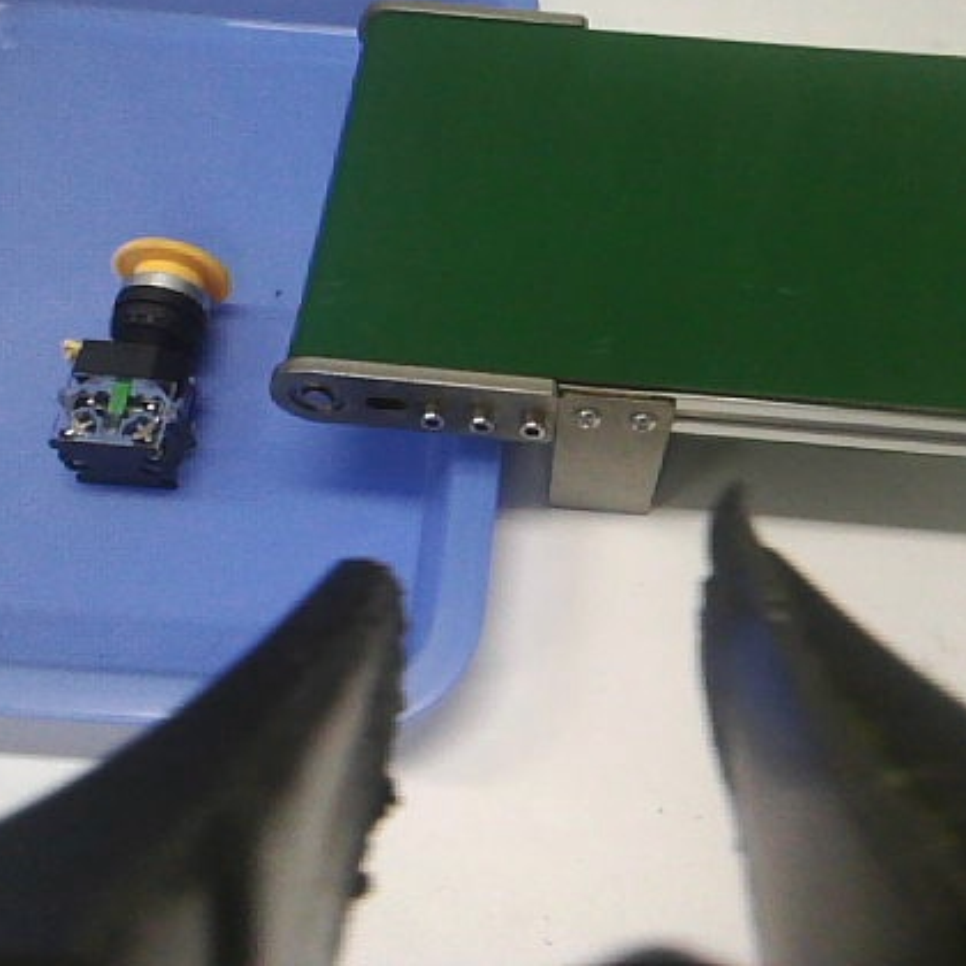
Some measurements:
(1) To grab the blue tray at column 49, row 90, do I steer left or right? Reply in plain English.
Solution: My answer: left.
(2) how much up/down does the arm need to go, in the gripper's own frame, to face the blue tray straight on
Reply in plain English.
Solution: Approximately 15 millimetres up.
